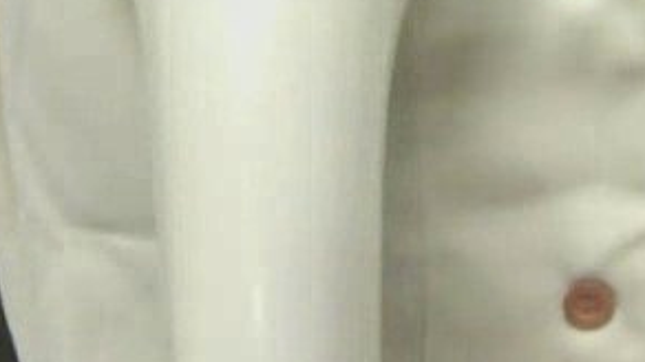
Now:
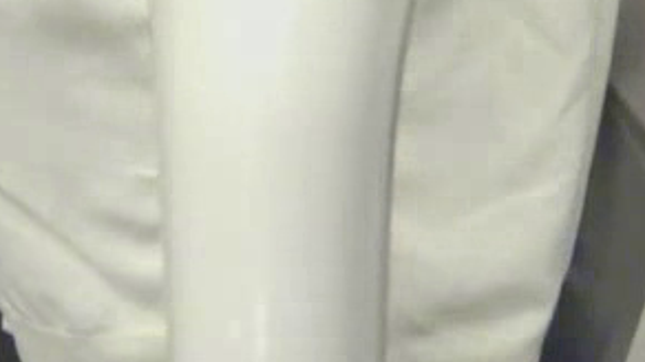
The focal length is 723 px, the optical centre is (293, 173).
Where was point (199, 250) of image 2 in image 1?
moved
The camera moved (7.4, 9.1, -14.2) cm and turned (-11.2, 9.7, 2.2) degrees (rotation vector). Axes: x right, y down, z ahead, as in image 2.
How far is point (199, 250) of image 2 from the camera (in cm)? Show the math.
Match in image 1: it moved, so can't triangulate
Estimated depth ≈ 10.1 cm
